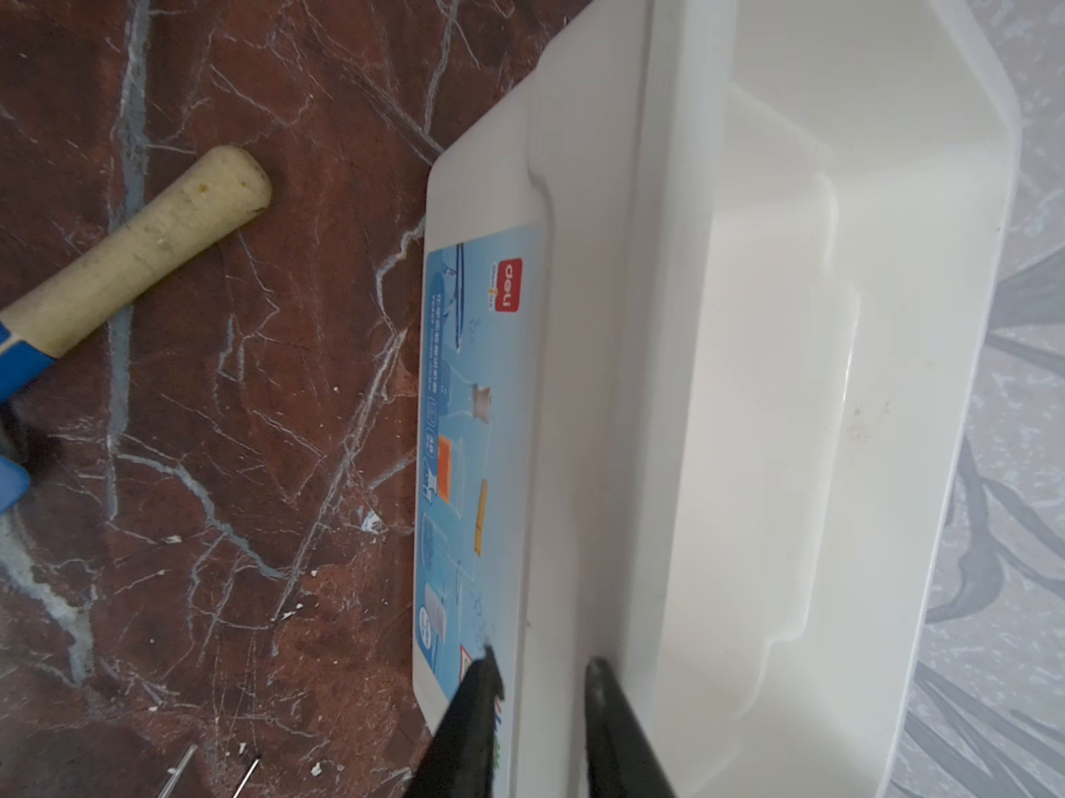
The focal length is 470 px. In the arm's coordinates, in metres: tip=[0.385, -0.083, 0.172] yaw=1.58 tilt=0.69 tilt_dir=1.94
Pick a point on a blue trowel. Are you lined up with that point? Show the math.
Blue trowel: at (3, 350)
Spot straight below the gripper: (318, 465)
Offset right in the image ~ -0.087 m
Offset up in the image ~ 0.058 m
Image right, in the arm's axes = (cos(yaw), sin(yaw)) = (cos(1.58), sin(1.58)) = (-0.009, 1.000)
Image up, in the arm's axes = (-sin(yaw), cos(yaw)) = (-1.000, -0.009)
Move = offset right * image right + offset up * image up = -0.087 * (-0.009, 1.000) + 0.058 * (-1.000, -0.009) = (-0.057, -0.088) m
Goal = tip + move = (0.385, -0.083) + (-0.057, -0.088) = (0.328, -0.171) m
Distance to move = sqrt((-0.057)**2 + (-0.088)**2) = 0.105 m
Lined up (within 0.02 m)? 0.105 >= 0.02, so no
